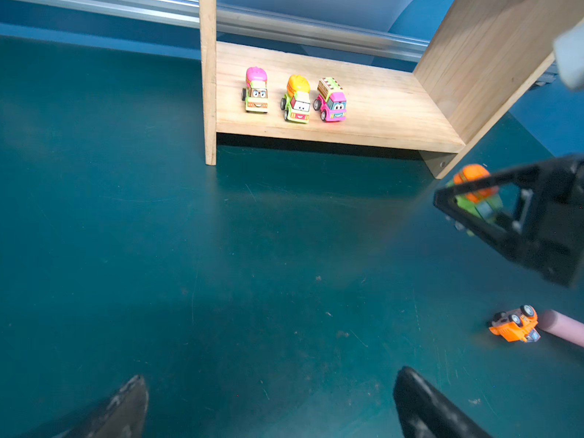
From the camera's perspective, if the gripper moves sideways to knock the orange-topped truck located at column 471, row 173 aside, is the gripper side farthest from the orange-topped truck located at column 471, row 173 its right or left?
Left
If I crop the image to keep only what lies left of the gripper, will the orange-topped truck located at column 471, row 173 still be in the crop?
No
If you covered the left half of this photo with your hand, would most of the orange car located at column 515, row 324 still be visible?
Yes
